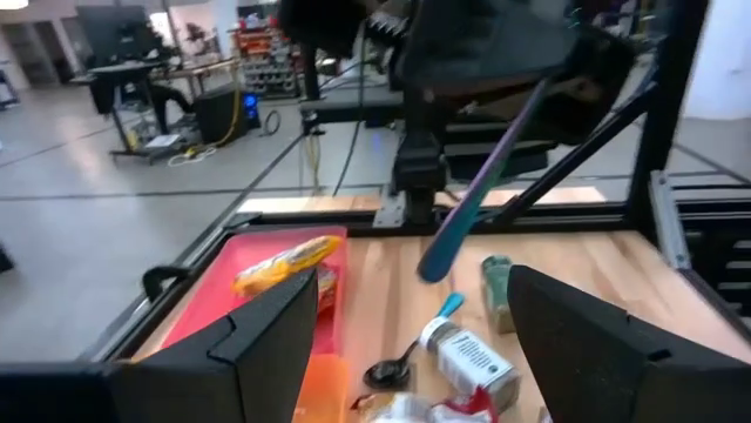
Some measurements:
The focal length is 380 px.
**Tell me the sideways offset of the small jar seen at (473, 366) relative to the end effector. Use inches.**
right 3.2 in

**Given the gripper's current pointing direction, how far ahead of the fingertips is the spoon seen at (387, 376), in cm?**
22.4 cm

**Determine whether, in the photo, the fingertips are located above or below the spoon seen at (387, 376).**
above

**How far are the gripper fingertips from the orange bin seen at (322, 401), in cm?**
33.7 cm

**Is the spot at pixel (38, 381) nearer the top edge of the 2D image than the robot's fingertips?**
no

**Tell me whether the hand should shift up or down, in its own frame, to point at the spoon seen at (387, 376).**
down

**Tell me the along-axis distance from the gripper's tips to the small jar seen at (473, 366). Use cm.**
20.3 cm

